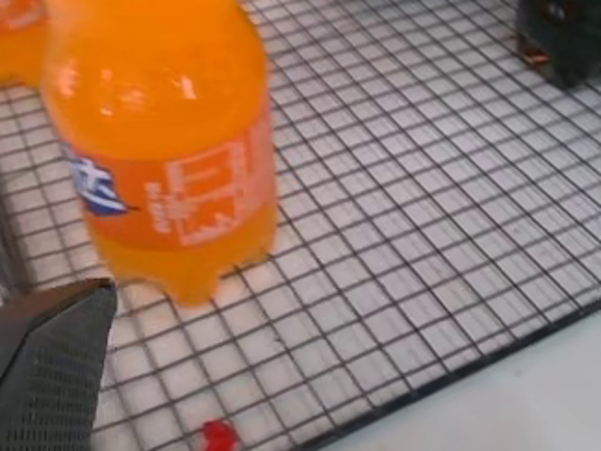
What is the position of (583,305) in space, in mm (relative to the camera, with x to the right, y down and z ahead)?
(89, 25, 232)

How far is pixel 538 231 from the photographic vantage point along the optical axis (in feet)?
0.837

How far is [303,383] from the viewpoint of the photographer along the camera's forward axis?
0.218 m

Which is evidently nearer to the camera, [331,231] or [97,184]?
[97,184]

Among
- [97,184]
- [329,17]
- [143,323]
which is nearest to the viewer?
[97,184]

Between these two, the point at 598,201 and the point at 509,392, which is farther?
the point at 598,201

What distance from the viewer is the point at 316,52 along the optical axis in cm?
33.6

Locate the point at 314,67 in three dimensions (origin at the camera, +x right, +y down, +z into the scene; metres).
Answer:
(0.006, -0.070, 0.328)

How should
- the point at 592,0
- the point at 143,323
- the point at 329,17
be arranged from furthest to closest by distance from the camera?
the point at 329,17 > the point at 592,0 > the point at 143,323

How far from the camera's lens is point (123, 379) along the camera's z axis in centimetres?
22.2

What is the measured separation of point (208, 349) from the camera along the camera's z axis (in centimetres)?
22.8

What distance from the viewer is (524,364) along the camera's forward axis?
21.9 cm

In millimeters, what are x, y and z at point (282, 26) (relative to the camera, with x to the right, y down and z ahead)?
(-9, -96, 354)

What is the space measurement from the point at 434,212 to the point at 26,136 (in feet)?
0.547

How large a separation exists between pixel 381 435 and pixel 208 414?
50mm

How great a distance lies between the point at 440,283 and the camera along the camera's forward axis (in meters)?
0.240

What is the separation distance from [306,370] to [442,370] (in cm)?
4.1

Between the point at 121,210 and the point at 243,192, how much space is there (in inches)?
1.39

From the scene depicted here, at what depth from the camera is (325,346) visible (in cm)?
22.7

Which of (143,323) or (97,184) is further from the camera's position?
(143,323)

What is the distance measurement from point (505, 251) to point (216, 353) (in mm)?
103

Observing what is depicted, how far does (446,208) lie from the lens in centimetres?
26.5
